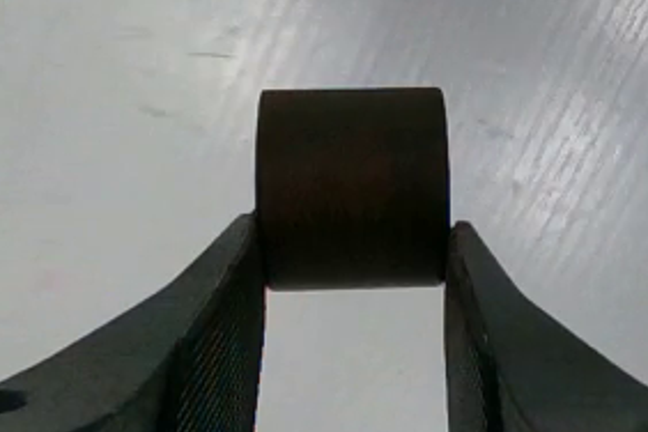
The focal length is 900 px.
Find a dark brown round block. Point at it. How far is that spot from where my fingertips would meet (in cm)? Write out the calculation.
Where the fingertips would meet: at (356, 239), depth ≈ 14.9 cm
Dark brown round block: at (352, 162), depth ≈ 14.5 cm
Forward = object depth - fingertip depth = 14.5 - 14.9 = -0.4 cm
Right of the fingertips ≈ 0.0 cm
Down from the fingertips ≈ -1.3 cm
Total distance = √(forward² + right² + down²) = √((-0.4)² + 0.0² + (-1.3)²) = 1.4 cm
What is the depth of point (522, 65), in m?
0.24
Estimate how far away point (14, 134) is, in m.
0.25
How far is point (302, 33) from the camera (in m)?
0.23
